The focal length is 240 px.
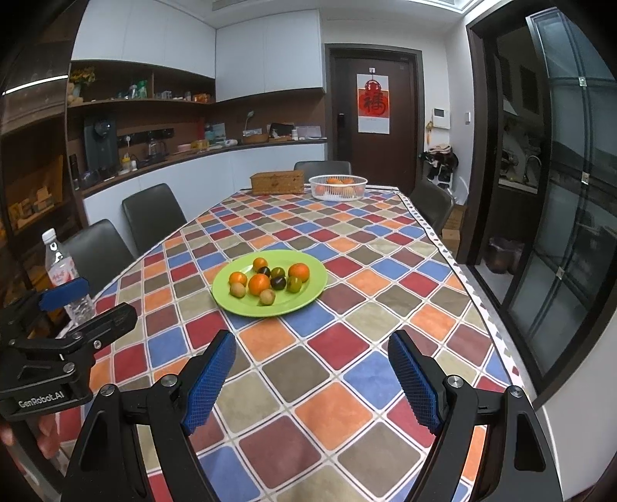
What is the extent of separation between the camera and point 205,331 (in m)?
0.349

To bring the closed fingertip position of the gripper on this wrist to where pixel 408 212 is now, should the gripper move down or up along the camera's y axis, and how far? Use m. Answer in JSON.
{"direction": "up", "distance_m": 0.242}

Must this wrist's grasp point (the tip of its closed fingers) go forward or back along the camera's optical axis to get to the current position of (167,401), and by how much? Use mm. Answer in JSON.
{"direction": "back", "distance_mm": 67}

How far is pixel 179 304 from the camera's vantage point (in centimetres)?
40.7

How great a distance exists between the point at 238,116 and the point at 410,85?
184.6 centimetres

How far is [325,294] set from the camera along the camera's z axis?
0.428 metres

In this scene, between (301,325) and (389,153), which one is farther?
(389,153)

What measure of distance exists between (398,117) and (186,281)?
8.246ft

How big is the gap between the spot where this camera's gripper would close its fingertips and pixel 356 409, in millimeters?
174

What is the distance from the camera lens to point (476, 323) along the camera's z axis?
0.332 metres

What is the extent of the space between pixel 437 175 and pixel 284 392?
2.225 meters

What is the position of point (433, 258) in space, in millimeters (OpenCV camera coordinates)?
(296, -17, 527)

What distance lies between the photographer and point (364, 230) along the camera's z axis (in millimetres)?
680

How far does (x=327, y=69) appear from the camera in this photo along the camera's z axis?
1.650 metres

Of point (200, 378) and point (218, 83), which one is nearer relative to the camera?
point (200, 378)

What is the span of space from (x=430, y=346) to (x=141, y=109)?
2147mm

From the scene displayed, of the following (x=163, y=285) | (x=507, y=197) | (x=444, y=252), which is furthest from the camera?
(x=507, y=197)

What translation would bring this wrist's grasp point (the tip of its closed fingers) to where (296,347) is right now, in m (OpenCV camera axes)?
(-0.023, 0.079, 0.194)

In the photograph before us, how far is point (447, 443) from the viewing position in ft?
0.154

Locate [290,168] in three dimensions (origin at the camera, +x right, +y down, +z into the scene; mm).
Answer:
(-197, -885, 2034)

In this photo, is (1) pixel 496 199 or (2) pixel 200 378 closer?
(2) pixel 200 378

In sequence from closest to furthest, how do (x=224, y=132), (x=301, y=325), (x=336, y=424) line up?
(x=336, y=424) → (x=301, y=325) → (x=224, y=132)

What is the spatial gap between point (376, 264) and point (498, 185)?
188.9 centimetres

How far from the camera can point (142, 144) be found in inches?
51.44

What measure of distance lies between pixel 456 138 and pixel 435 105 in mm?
423

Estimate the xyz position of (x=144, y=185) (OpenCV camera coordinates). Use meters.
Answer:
(-0.953, -0.458, 1.053)

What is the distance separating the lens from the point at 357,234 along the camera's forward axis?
0.658 meters
